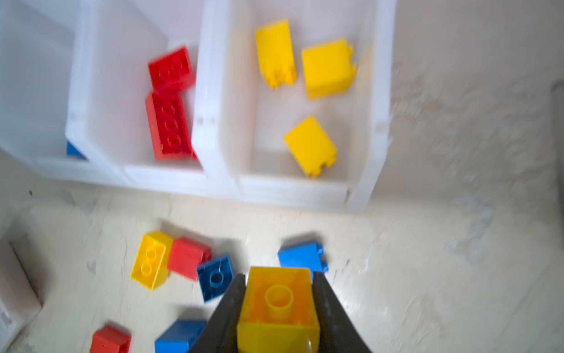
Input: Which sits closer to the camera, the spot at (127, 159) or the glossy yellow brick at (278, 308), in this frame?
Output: The glossy yellow brick at (278, 308)
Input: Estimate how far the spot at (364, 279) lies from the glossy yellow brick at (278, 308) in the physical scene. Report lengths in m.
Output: ~0.153m
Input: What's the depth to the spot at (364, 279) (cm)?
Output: ~19.1cm
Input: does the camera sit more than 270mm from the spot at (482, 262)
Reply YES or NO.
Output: NO
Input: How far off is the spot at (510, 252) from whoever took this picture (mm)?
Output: ~168mm
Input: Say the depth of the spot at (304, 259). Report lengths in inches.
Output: ~7.4in
